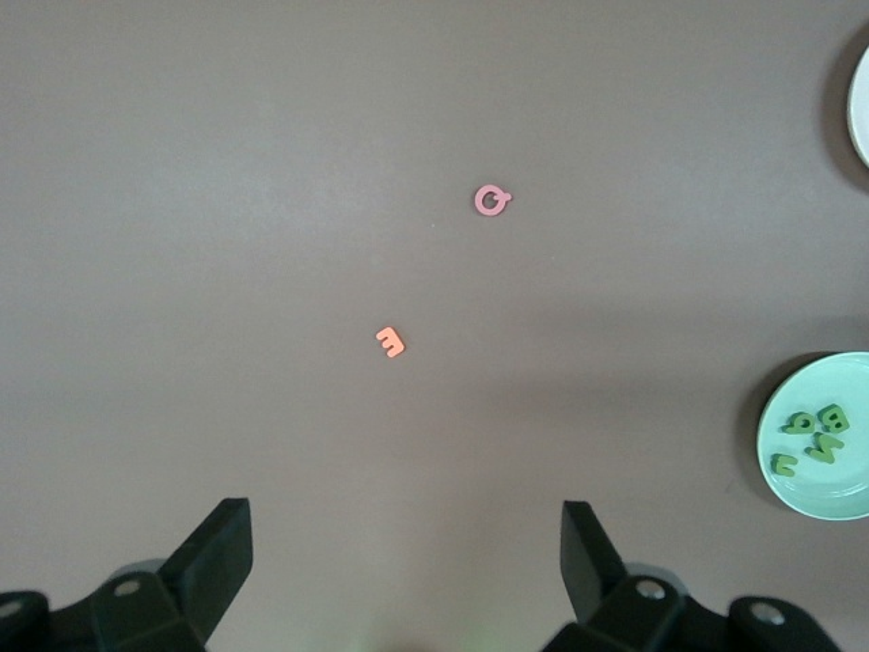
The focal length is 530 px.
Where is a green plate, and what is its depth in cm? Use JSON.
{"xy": [828, 393], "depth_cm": 60.2}
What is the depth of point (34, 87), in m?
0.571
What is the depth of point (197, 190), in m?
0.585
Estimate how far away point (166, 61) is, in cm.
56.4
